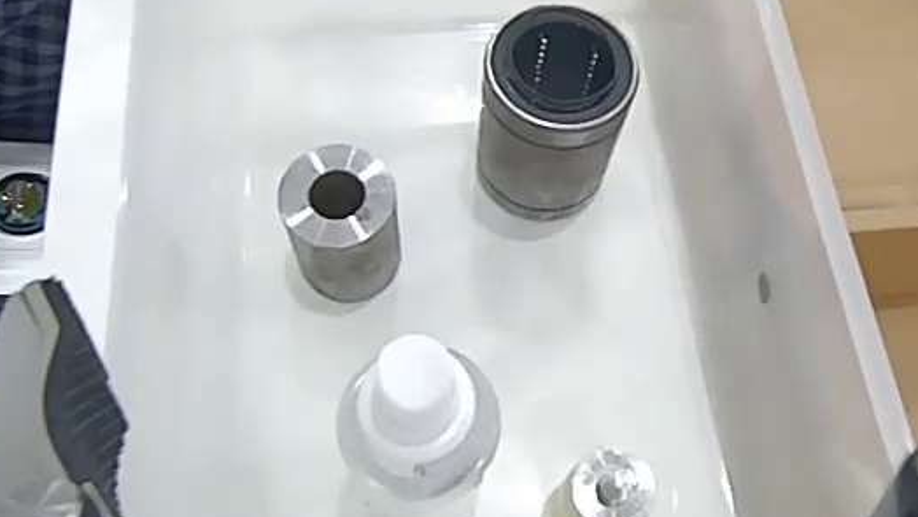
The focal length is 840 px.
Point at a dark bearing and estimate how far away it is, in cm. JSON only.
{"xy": [557, 114], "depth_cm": 27.1}
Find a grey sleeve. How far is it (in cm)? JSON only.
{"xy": [342, 223], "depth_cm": 27.0}
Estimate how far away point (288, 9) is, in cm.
34.9
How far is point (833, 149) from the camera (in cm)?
35.0
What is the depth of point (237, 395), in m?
0.292
